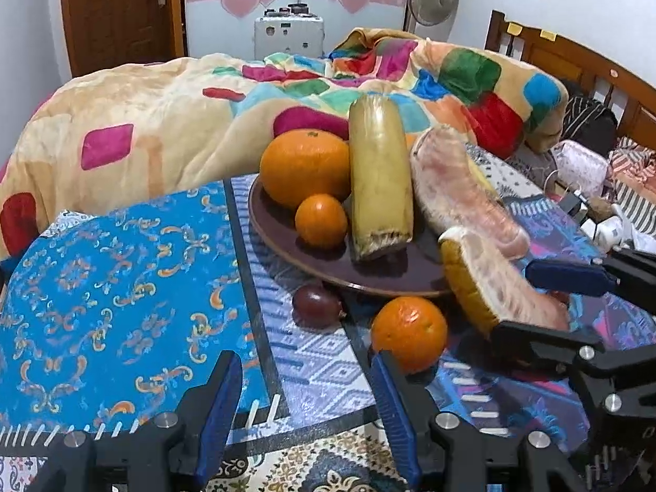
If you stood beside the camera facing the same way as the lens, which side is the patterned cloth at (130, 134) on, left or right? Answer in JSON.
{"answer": "left"}
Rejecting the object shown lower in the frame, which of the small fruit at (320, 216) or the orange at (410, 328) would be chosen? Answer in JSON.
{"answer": "the small fruit"}
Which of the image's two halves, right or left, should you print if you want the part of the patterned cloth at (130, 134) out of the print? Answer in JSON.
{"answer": "right"}
